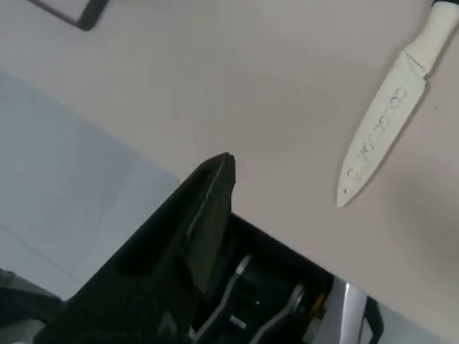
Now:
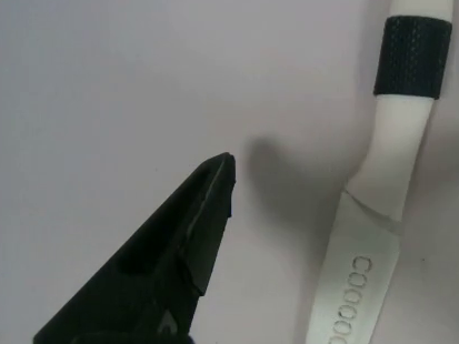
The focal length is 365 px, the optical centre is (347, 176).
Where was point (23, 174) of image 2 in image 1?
[234, 11]
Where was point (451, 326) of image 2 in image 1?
[441, 155]
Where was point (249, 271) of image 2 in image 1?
[332, 90]
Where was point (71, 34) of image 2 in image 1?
out of view
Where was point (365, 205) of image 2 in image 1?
[409, 60]
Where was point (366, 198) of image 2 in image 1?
[411, 55]
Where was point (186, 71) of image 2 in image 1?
out of view
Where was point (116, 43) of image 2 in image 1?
out of view
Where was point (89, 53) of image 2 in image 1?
out of view
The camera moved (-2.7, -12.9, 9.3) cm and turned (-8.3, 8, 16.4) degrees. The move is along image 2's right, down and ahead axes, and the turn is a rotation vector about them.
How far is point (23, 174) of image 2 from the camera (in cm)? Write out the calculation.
Same point in image 1: (234, 11)
Lens distortion: small
With the camera's turn undone = (234, 11) rotated by (8.3, -8, -16.4) degrees = (107, -17)
Parallax in y = -17 − 174 = -191 px
Pixels from centre = -17 − 176 = -193 px
Depth = (focal length × move down − pixels from centre × move ahead) / parallax = (365 × (-12.9) − (-193) × 9.3) / (-191) = (-4708.5 − (-1794.9)) / (-191) = -2913.6 / (-191) = 15.3 cm
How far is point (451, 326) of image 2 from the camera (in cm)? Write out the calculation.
Same point in image 1: (441, 155)
Lens distortion: small
With the camera's turn undone = (441, 155) rotated by (8.3, -8, -16.4) degrees = (373, 84)
Parallax in y = 84 − 326 = -242 px
Pixels from centre = 84 − 176 = -92 px
Depth = (focal length × move down − pixels from centre × move ahead) / parallax = (365 × (-12.9) − (-92) × 9.3) / (-242) = (-4708.5 − (-855.6)) / (-242) = -3852.9 / (-242) = 15.9 cm
